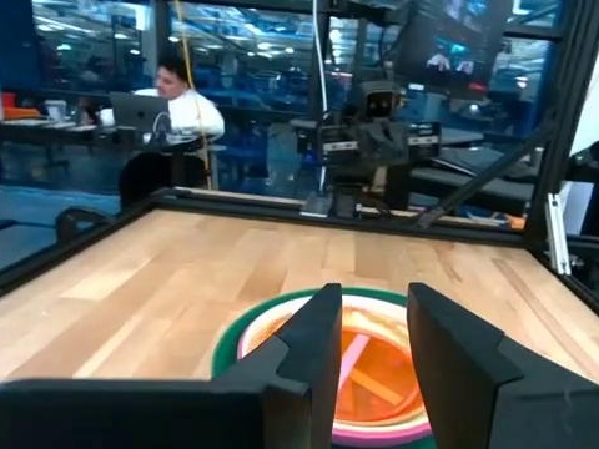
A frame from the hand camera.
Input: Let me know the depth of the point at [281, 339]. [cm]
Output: ~7.2 cm.
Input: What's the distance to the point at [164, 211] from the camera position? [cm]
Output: ~79.6 cm.
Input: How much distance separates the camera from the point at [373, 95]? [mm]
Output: ~561 mm.
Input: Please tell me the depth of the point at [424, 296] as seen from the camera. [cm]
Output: ~9.3 cm.
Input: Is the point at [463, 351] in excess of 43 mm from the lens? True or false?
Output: True.
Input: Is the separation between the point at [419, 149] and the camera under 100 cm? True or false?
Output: True.
